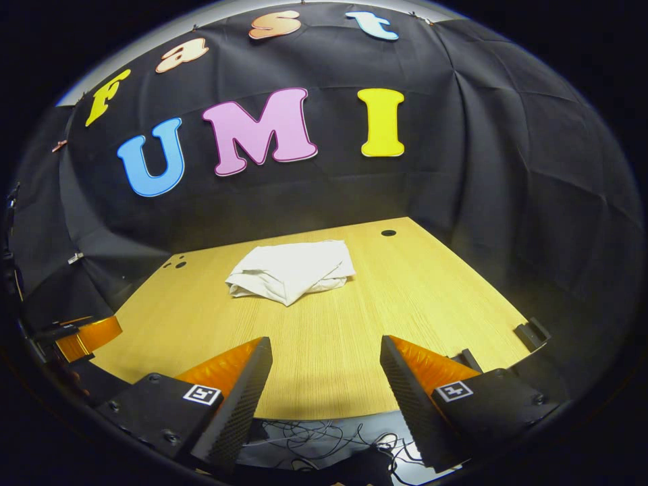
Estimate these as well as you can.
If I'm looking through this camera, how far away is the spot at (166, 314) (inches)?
It's 18.9 in away.
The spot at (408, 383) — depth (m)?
It's about 0.080 m away.
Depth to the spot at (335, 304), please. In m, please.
Looks like 0.476 m.
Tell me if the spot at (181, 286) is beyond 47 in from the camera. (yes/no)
no
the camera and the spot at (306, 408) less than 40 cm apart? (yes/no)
yes
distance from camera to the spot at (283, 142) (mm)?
The spot at (283, 142) sits about 648 mm away.
